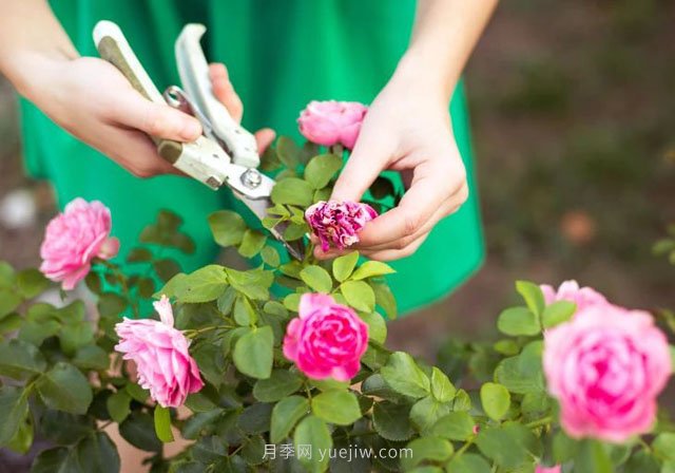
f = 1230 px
**What depth would a depth sensor at the camera report for the light pink rose @ x=606, y=372?
(A) 127.4 centimetres (B) 58.3 centimetres (C) 278.2 centimetres**
(B)

**Check whether the pruning shears measures more than 9.1 centimetres from side to side.
(A) Yes (B) No**
(B)

**is the light pink rose @ x=606, y=372 thinner than 16 centimetres across
(A) No (B) Yes**
(B)

**Tell me the distance between the camera and the pruning shears.
(A) 84.9 centimetres (B) 59.3 centimetres**
(A)

**The pruning shears — how long is it?
(A) 31.0 centimetres (B) 14.0 centimetres (C) 20.8 centimetres**
(C)

